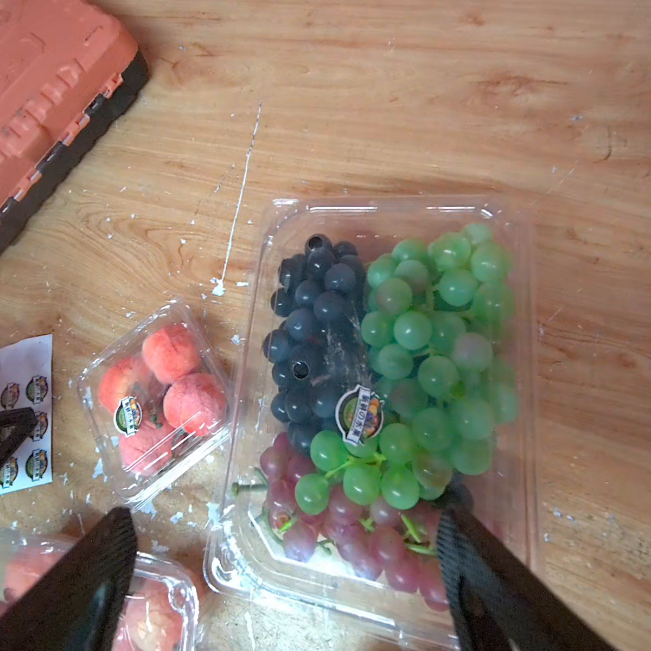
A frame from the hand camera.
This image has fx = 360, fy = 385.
tool tip to the small peach box near (155, 400), distance please
Give it in millimetres. Write numbers in words.
One hundred eighty-one millimetres
Left or right: where is the round sticker near (359, 414) relative to the jaws?
Right
Does the direction the gripper faces take it within 30 millimetres of the grape box near (393, 361)?
No
